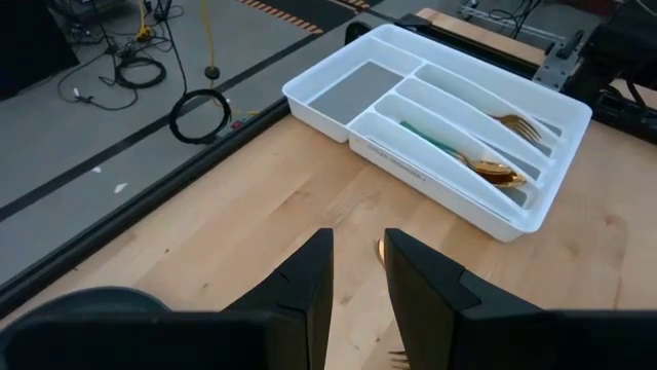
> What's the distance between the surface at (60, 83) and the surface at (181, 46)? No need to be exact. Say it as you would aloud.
Seventy-three centimetres
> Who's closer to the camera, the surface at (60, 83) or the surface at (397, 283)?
The surface at (397, 283)
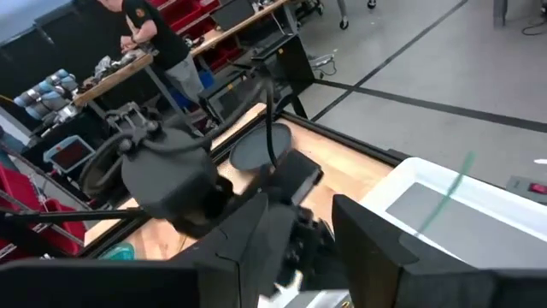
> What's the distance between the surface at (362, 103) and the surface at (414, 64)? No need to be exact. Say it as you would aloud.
Sixty-one centimetres
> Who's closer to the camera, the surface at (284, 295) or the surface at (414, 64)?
The surface at (284, 295)
